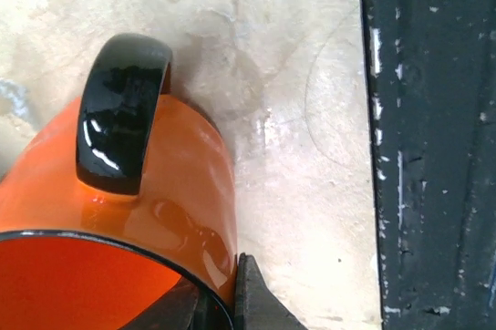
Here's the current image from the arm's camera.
### Should a rope on the black handle near 128,79 be pulled leftwards to centre it in the frame?
no

### Suppose the image is rotated 180 degrees. Which of the orange mug near 101,222 or the black handle near 128,79 would end up nearer the bottom edge?
the black handle

### Measuring in pixels up from the bottom edge of the photo, is the orange mug near 101,222 at a lesser height than the black handle near 128,79?
yes

### If the camera had to dodge the black handle near 128,79, which way should it dodge, left or right?
right

